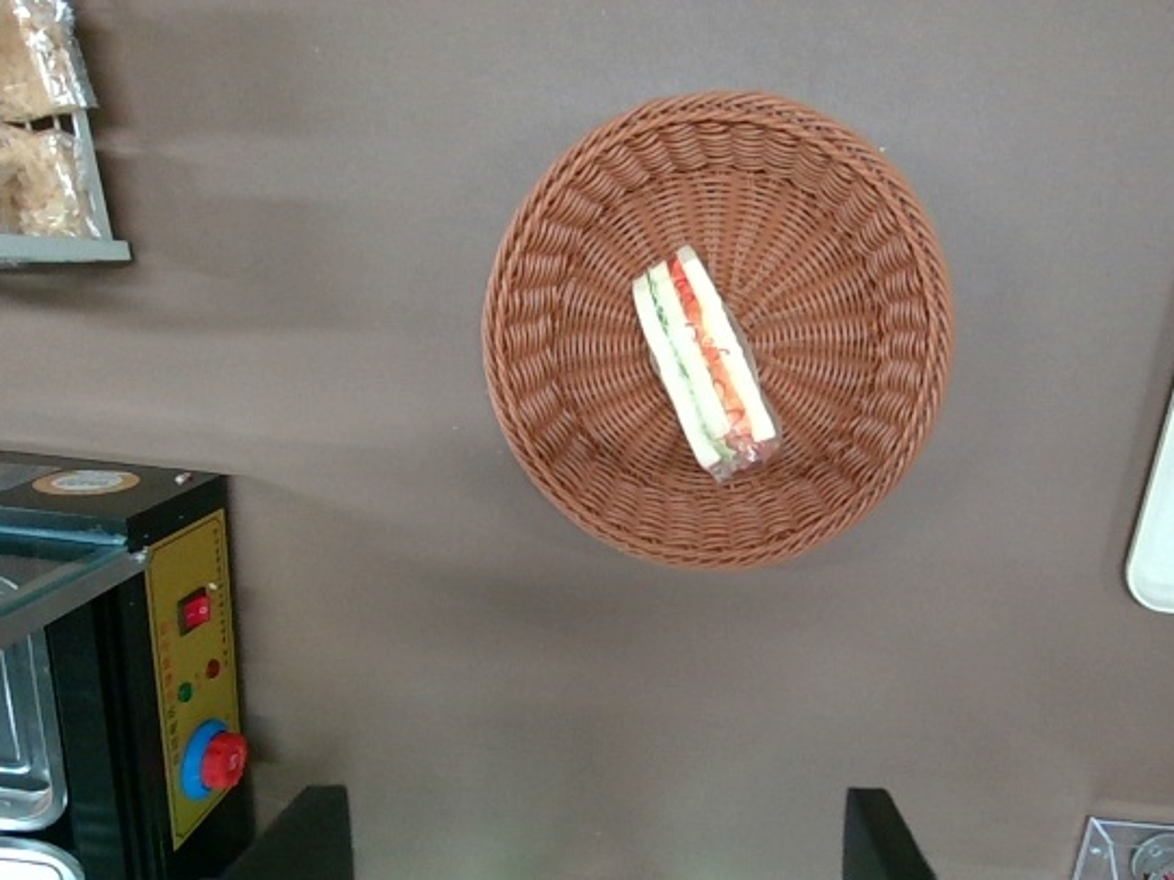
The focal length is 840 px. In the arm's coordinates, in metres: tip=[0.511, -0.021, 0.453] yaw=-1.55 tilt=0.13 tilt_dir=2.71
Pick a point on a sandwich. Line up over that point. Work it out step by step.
Sandwich: at (705, 363)
Where the gripper would land: (679, 431)
Offset right in the image ≈ 0.018 m
Offset up in the image ≈ 0.054 m
Image right, in the arm's axes = (cos(yaw), sin(yaw)) = (cos(-1.55), sin(-1.55)) = (0.021, -1.000)
Image up, in the arm's axes = (-sin(yaw), cos(yaw)) = (1.000, 0.021)
Move = offset right * image right + offset up * image up = 0.018 * (0.021, -1.000) + 0.054 * (1.000, 0.021) = (0.054, -0.017) m
Goal = tip + move = (0.511, -0.021) + (0.054, -0.017) = (0.565, -0.038) m
Length of the move = sqrt(0.054^2 + (-0.017)^2) = 0.057 m
Lined up already (within 0.02 m)? 0.057 >= 0.02, so no
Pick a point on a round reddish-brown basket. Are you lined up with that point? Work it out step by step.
Round reddish-brown basket: at (572, 432)
Where the gripper would land: (679, 431)
Offset right in the image ≈ -0.074 m
Offset up in the image ≈ 0.001 m
Image right, in the arm's axes = (cos(yaw), sin(yaw)) = (cos(-1.55), sin(-1.55)) = (0.021, -1.000)
Image up, in the arm's axes = (-sin(yaw), cos(yaw)) = (1.000, 0.021)
Move = offset right * image right + offset up * image up = -0.074 * (0.021, -1.000) + 0.001 * (1.000, 0.021) = (-0.001, 0.074) m
Goal = tip + move = (0.511, -0.021) + (-0.001, 0.074) = (0.510, 0.053) m
Length of the move = sqrt((-0.001)^2 + 0.074^2) = 0.074 m
Lined up (within 0.02 m)? 0.074 >= 0.02, so no
